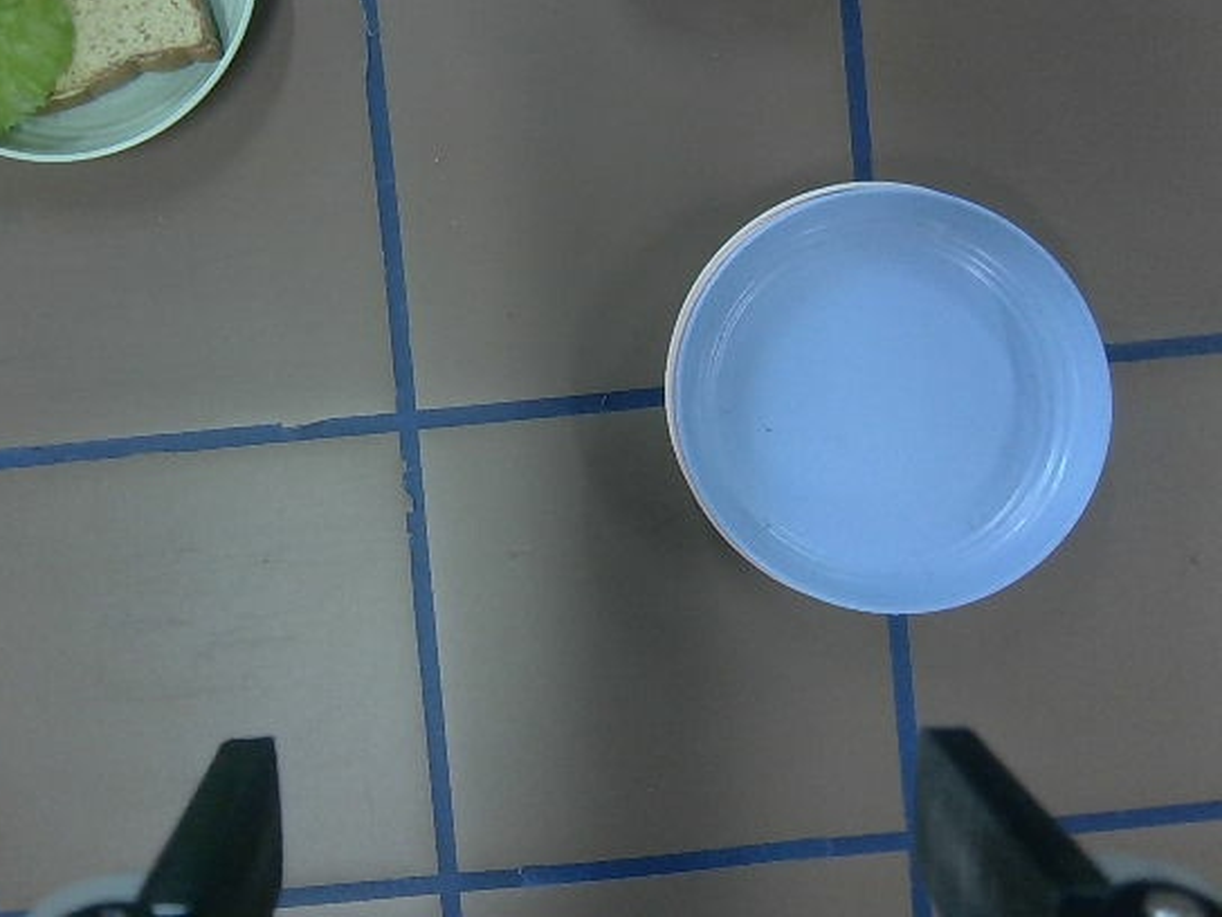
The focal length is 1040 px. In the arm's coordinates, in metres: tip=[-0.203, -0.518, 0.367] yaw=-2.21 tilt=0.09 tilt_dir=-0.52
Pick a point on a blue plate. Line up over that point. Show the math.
Blue plate: at (890, 389)
Where the gripper would land: (543, 483)
Gap right in the image ≈ 0.178 m
Gap up in the image ≈ 0.047 m
Image right, in the arm's axes = (cos(yaw), sin(yaw)) = (cos(-2.21), sin(-2.21)) = (-0.597, -0.803)
Image up, in the arm's axes = (-sin(yaw), cos(yaw)) = (0.803, -0.597)
Move = gap right · image right + gap up · image up = 0.178 · (-0.597, -0.803) + 0.047 · (0.803, -0.597) = (-0.069, -0.171) m
Goal = tip + move = (-0.203, -0.518) + (-0.069, -0.171) = (-0.272, -0.689) m
Length of the move = √((-0.069)² + (-0.171)²) = 0.184 m
Lined up before the move (within 0.02 m)? 0.184 ≥ 0.02, so no
